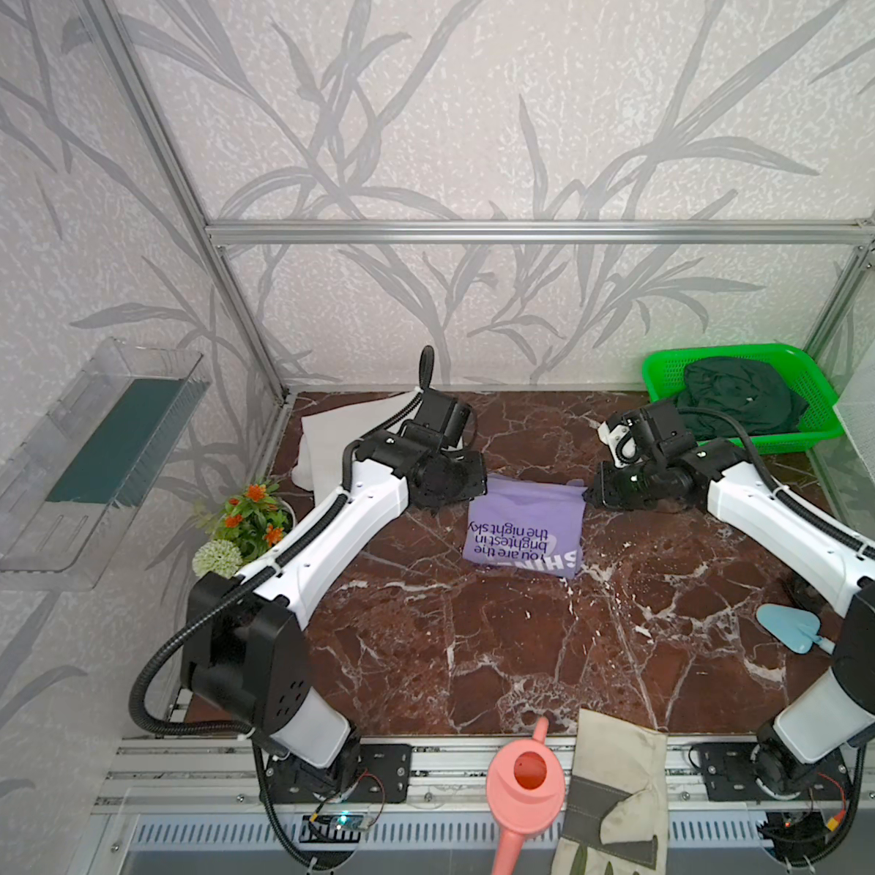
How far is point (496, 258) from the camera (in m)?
1.038
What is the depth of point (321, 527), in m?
0.495
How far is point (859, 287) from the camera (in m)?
1.043
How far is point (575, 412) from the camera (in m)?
1.205
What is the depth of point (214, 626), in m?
0.441
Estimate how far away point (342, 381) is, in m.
1.274
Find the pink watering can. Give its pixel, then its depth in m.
(526, 784), 0.642 m
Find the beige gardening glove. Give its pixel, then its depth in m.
(616, 821), 0.704 m
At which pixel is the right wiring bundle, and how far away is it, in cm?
(797, 838), 74.0 cm
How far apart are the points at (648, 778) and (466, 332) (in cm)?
87.1
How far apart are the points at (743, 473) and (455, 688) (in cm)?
54.3
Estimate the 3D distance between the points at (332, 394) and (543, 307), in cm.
52.6
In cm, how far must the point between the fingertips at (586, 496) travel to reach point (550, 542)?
10.3
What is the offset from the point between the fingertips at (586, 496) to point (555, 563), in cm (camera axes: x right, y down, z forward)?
-4.6, 11.7, 4.4
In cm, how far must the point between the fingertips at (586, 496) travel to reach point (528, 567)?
16.4
